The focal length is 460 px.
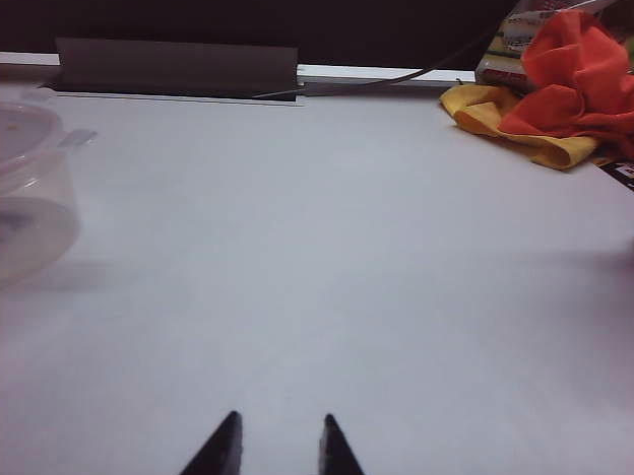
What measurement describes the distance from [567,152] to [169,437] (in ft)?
1.592

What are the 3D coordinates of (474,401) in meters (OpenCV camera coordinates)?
(0.087, 0.090, 0.254)

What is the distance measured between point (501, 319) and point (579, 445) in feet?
0.302

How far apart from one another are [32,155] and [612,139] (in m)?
0.589

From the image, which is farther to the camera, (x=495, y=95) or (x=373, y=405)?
(x=495, y=95)

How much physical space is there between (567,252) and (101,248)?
0.371m

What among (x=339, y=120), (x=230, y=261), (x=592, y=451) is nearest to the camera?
(x=592, y=451)

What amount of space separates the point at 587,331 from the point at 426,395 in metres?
0.128

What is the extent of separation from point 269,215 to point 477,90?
1.356ft

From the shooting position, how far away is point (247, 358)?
273 mm

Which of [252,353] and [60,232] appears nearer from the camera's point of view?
[252,353]

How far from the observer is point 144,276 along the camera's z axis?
333mm

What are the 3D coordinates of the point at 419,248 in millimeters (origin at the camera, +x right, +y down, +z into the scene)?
(83, 9, 373)

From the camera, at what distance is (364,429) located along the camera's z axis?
237 mm

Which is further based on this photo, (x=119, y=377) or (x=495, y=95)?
(x=495, y=95)

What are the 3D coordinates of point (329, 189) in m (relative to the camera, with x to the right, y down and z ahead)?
(0.013, -0.048, 0.455)

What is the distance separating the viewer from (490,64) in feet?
2.149

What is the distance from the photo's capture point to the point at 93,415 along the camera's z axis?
0.786ft

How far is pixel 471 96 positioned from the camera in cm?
65.2

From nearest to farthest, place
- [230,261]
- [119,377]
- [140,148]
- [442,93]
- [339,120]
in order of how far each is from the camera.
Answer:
[119,377]
[230,261]
[140,148]
[339,120]
[442,93]

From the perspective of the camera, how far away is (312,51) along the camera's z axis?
2.447ft

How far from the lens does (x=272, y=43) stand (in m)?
0.736

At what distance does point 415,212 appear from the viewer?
0.423 meters
